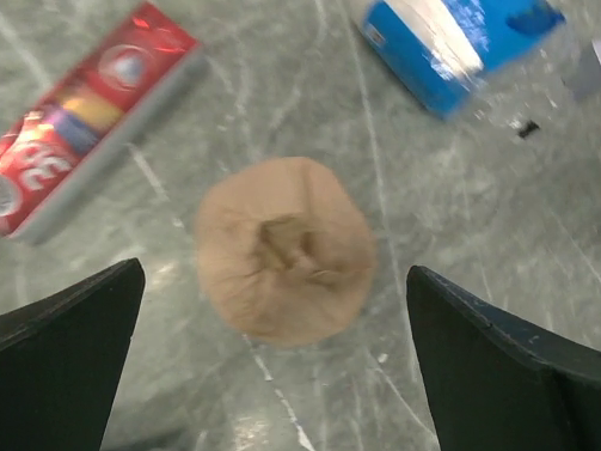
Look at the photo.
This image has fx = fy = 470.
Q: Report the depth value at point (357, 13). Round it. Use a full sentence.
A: The photo places point (357, 13) at a depth of 36 cm.
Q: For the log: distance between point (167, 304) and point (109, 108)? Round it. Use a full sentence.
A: Point (167, 304) and point (109, 108) sit about 15 cm from each other.
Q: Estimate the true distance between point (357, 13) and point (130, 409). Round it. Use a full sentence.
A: Point (357, 13) and point (130, 409) are 35 cm apart.
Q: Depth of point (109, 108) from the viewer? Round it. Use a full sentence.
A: Point (109, 108) has a depth from the camera of 33 cm.
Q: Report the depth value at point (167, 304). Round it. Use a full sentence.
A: Point (167, 304) lies at roughly 36 cm from the camera.
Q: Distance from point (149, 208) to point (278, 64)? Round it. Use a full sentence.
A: Point (278, 64) and point (149, 208) sit about 16 cm from each other.
